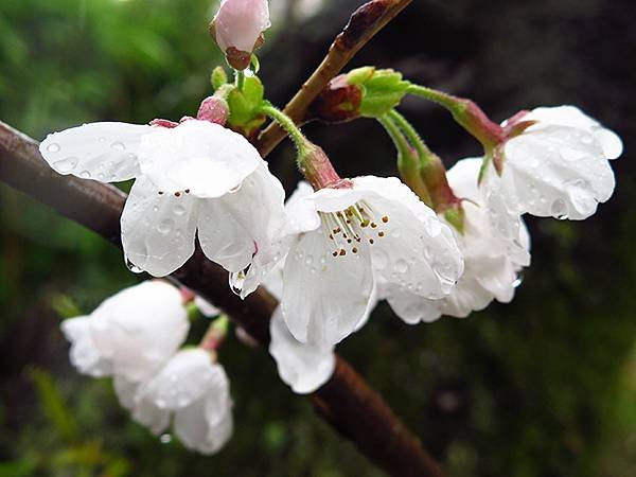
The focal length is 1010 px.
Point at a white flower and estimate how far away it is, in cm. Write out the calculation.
Pixel: (178, 190)
Edge pixels: (49, 137), (278, 230)
Size in the image = sqrt((278 - 49)^2 + (230 - 137)^2) = 247 px
True size ≈ 2.8 cm
Depth = focal length * true size / size in the image = 1010 * 2.8 / 247 = 11.4 cm
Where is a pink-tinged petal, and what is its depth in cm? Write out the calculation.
Pixel: (197, 159)
Edge pixels: (140, 156), (262, 161)
Size in the image = sqrt((262 - 140)^2 + (161 - 156)^2) = 122 px
True size ≈ 1.3 cm
Depth = focal length * true size / size in the image = 1010 * 1.3 / 122 = 10.8 cm
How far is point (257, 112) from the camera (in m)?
0.129
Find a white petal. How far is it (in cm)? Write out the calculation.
Pixel: (410, 241)
Edge pixels: (372, 177), (443, 295)
Size in the image = sqrt((443 - 372)^2 + (295 - 177)^2) = 138 px
True size ≈ 1.7 cm
Depth = focal length * true size / size in the image = 1010 * 1.7 / 138 = 12.4 cm
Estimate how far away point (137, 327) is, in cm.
17.2
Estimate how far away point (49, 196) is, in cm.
13.2
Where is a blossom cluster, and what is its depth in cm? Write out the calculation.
Pixel: (155, 364)
Edge pixels: (100, 306), (227, 440)
Size in the image = sqrt((227 - 100)^2 + (440 - 306)^2) = 185 px
True size ≈ 3.2 cm
Depth = focal length * true size / size in the image = 1010 * 3.2 / 185 = 17.5 cm
